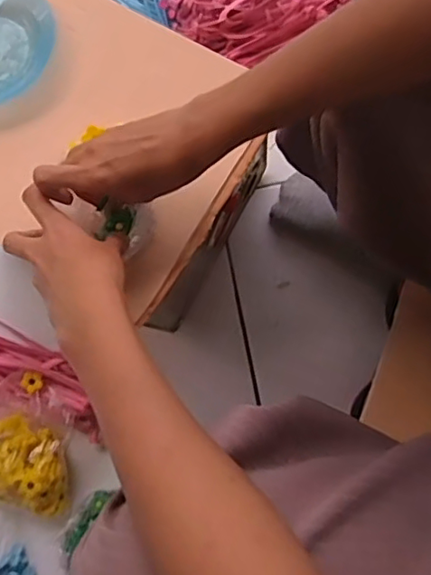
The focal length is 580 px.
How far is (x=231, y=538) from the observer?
0.27m

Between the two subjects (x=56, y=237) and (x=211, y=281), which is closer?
(x=56, y=237)

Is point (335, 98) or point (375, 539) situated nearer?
point (335, 98)

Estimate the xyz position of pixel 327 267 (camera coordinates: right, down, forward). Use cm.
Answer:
(13.4, -2.7, 69.3)

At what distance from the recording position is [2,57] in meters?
0.49

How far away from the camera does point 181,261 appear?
472 millimetres

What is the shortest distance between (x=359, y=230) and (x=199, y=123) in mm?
150

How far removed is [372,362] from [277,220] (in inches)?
7.76

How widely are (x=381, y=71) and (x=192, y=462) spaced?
22.6 centimetres

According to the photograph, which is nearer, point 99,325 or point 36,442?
point 99,325

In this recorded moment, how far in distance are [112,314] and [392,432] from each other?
0.36 metres

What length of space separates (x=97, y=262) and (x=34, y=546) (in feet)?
1.46

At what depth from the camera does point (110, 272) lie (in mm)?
365

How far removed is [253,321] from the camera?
70.8cm

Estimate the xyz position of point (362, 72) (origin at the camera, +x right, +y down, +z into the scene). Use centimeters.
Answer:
(8.2, -11.9, 30.4)

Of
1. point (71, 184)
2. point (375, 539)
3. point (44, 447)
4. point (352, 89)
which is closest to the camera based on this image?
point (352, 89)

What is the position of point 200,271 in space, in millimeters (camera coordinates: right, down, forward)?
(-19, -22, 707)

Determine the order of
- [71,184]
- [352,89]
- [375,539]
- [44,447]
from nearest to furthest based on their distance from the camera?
[352,89] → [375,539] → [71,184] → [44,447]

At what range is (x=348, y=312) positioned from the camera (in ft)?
2.27

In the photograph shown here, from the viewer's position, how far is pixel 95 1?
0.49 metres

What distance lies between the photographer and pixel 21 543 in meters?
0.68

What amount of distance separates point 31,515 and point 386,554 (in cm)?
45.2

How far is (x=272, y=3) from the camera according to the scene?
2.154ft
